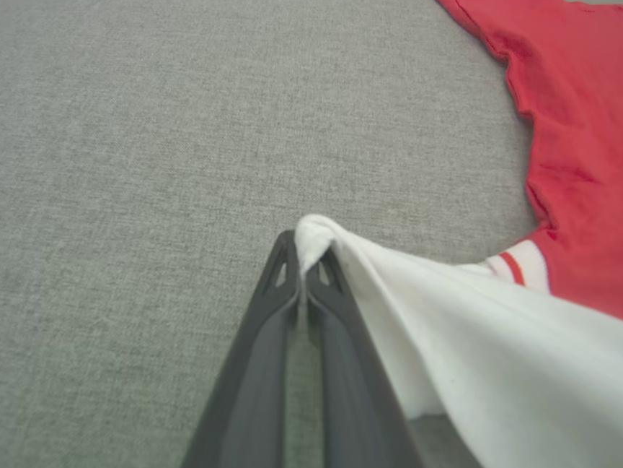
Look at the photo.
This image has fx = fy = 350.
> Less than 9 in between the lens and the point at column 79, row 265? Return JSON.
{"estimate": true}
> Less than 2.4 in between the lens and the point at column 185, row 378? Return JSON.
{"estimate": false}
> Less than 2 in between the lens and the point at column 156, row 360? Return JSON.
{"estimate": false}
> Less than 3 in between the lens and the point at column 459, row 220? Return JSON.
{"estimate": false}
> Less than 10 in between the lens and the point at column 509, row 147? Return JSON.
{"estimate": true}
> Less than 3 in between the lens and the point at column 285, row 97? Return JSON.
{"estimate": false}
